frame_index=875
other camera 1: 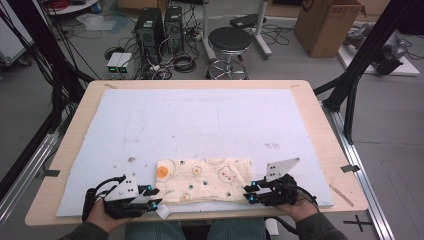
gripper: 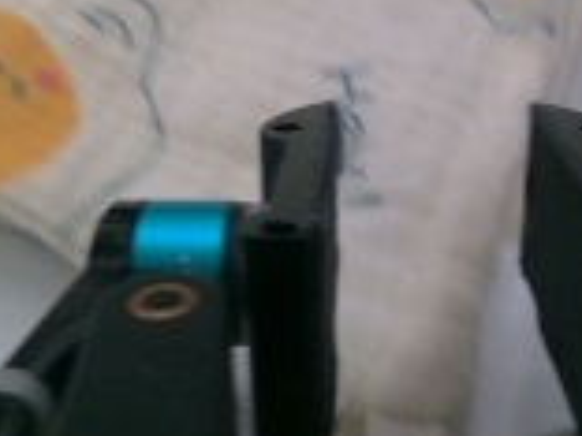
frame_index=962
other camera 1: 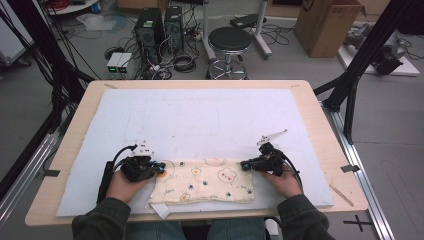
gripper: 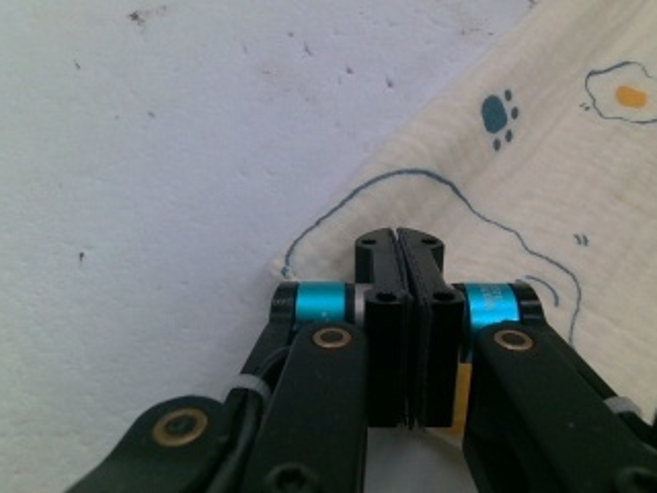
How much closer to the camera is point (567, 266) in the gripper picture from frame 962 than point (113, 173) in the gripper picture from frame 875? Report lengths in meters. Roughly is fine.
0.03 m
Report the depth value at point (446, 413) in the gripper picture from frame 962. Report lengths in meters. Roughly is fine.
About 0.07 m
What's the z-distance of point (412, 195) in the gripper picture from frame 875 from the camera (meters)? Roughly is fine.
About 0.14 m
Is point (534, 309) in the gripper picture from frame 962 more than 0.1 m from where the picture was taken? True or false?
False
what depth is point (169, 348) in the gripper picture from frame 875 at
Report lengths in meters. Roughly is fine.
About 0.06 m
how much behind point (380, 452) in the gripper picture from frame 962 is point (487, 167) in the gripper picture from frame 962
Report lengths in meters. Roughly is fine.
About 0.04 m
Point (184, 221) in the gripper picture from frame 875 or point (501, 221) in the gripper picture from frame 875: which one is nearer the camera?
Point (184, 221) in the gripper picture from frame 875
